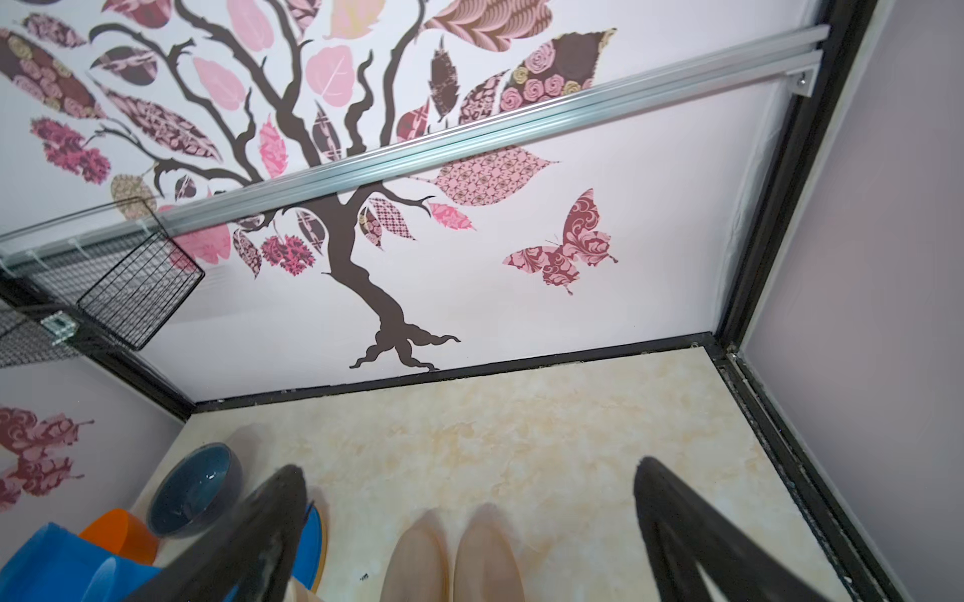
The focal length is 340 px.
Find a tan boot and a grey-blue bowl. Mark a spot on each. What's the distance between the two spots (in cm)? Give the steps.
Tan boot: at (416, 575), depth ≈ 43.0 cm
Grey-blue bowl: at (199, 490), depth ≈ 62.5 cm
Offset in the image plane ≈ 43.4 cm
Depth offset = 62.5 - 43.0 = 19.5 cm
Total distance = √(offset in the image plane² + depth offset²) = √(43.4² + 19.5²) = 47.6 cm
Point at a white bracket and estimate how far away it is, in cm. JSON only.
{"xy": [801, 78], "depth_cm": 36.9}
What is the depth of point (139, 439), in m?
0.74
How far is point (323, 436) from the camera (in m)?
0.66
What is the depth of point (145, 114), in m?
0.43
